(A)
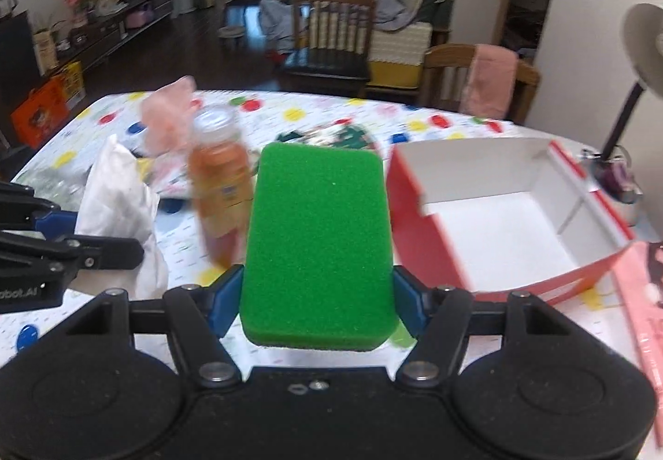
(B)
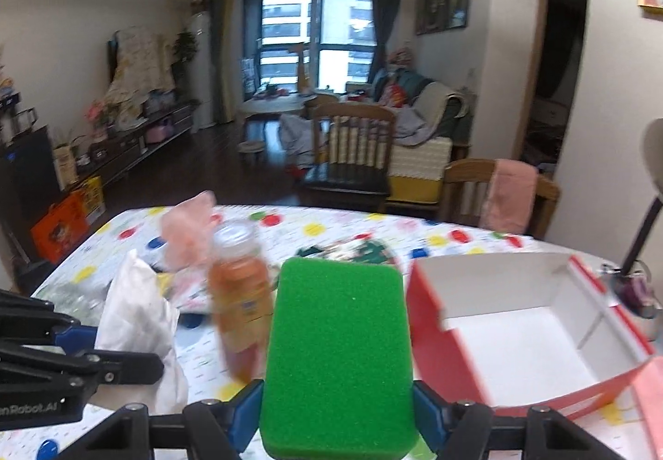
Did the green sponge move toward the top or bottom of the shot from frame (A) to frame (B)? bottom
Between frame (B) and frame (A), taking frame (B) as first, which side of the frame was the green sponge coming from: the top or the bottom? the bottom
